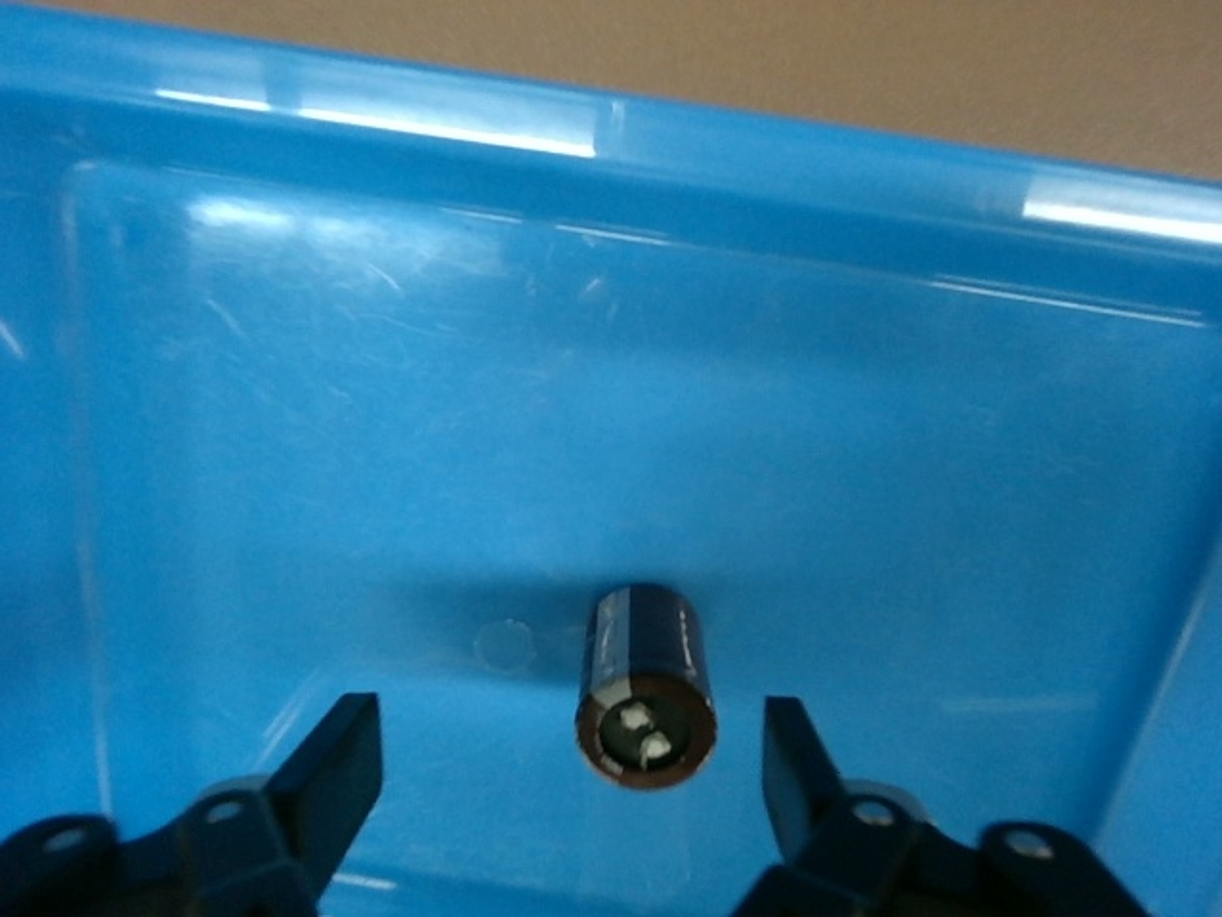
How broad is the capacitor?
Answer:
To grasp the capacitor, the gripper must open about 2.7 cm.
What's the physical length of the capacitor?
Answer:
A ruler laid along the capacitor would read about 4.8 cm.
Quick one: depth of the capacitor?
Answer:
The estimated depth of the capacitor from the camera is 15.5 cm.
